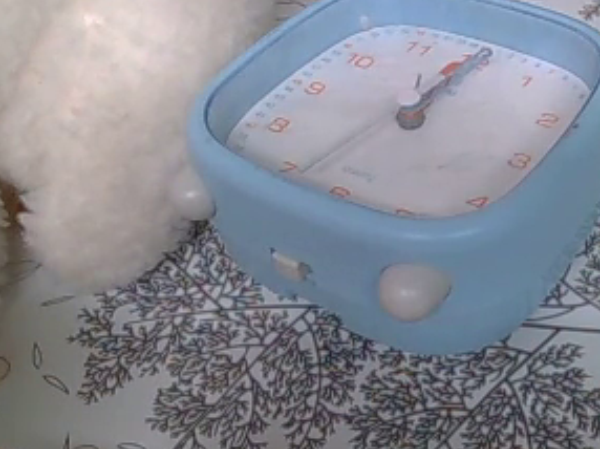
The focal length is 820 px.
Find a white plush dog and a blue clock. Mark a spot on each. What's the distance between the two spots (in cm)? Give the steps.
White plush dog: at (9, 7), depth ≈ 18.0 cm
Blue clock: at (405, 156), depth ≈ 18.8 cm
Gap in the image plane ≈ 9.4 cm
Depth gap = 18.8 − 18.0 = 0.8 cm
Straight-line distance = √(gap in the image plane² + depth gap²) = √(9.4² + 0.8²) = 9.4 cm
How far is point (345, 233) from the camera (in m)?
0.160
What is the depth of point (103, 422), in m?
0.195
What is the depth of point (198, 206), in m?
0.185
